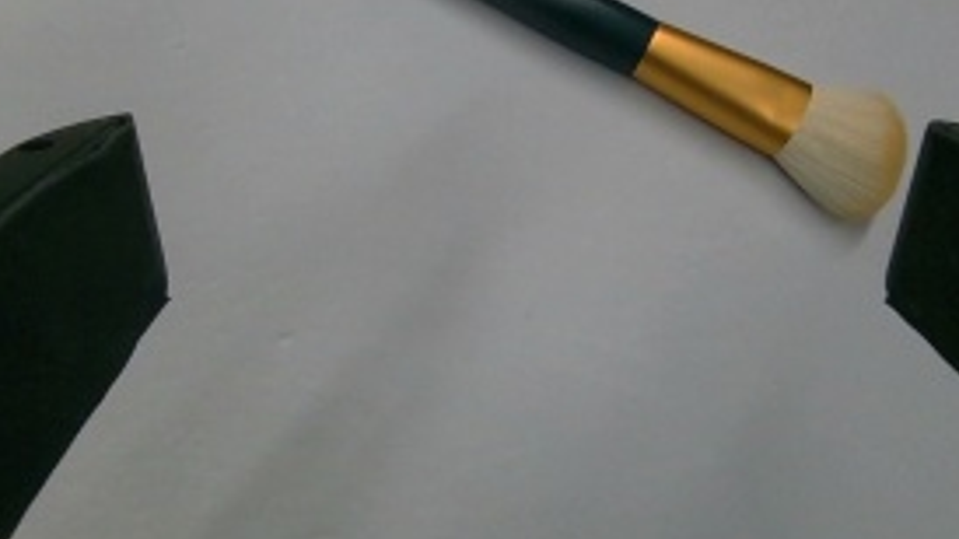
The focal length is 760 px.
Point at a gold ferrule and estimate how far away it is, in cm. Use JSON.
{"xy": [726, 85], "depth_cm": 20.8}
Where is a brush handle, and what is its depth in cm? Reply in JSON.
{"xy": [561, 8], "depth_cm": 21.1}
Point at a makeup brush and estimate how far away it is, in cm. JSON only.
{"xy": [824, 127], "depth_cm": 20.3}
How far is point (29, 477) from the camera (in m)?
0.07
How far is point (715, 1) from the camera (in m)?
0.24
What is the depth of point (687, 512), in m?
0.18
